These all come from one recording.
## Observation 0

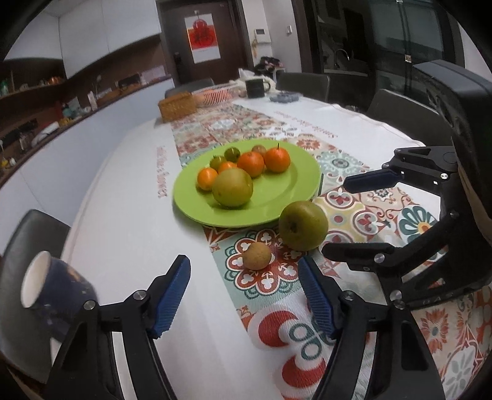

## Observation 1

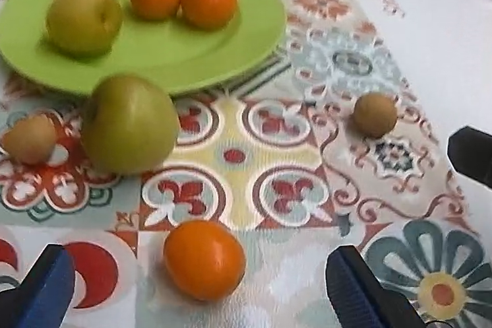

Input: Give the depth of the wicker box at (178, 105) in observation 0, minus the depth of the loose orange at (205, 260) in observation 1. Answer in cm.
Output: 54 cm.
